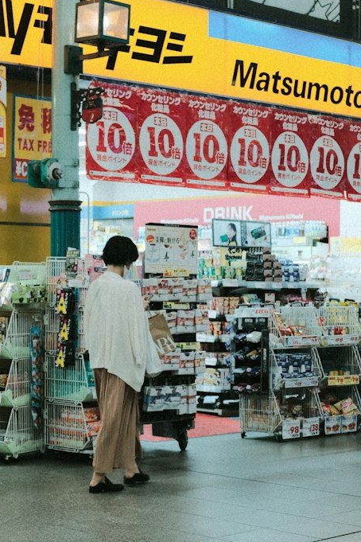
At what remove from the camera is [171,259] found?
1000 centimetres

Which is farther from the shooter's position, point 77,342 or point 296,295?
point 296,295

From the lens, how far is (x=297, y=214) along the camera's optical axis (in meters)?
16.3

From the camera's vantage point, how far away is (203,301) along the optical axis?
9.99 metres

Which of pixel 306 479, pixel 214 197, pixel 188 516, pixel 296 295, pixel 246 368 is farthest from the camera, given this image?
pixel 214 197

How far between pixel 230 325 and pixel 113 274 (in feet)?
10.3

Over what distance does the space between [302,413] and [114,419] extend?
3.61 meters

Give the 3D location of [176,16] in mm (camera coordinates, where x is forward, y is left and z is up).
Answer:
(11751, 52, 2662)

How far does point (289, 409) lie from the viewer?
10.9 m

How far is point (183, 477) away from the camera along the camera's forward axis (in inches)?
338

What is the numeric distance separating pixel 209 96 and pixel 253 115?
0.51m

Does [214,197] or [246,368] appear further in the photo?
[214,197]

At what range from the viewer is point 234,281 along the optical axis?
12807mm

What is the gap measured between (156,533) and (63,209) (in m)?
4.00

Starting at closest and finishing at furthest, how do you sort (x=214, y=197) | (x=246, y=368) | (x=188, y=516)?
(x=188, y=516)
(x=246, y=368)
(x=214, y=197)

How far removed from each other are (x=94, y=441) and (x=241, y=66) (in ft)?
17.1

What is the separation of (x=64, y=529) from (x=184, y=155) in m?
5.37

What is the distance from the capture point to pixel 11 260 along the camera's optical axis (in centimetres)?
1059

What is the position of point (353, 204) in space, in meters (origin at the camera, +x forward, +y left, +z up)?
(16.15, -2.49, 0.96)

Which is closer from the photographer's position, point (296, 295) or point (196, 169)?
point (196, 169)

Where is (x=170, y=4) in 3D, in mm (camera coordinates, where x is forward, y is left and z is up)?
(11699, 109, 2774)

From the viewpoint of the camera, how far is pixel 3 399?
9060mm

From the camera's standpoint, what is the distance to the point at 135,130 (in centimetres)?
1075
